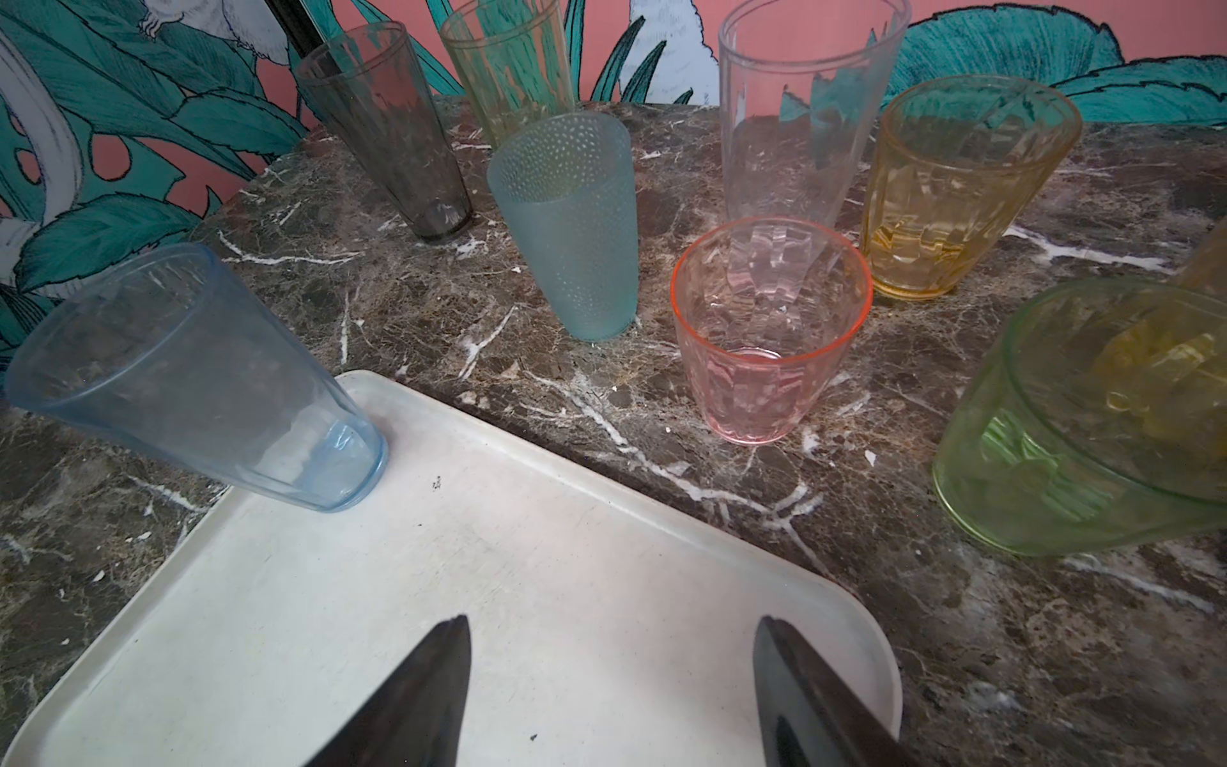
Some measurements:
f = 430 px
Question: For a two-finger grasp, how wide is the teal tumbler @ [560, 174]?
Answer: 7.0 centimeters.

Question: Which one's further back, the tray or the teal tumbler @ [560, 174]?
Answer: The teal tumbler.

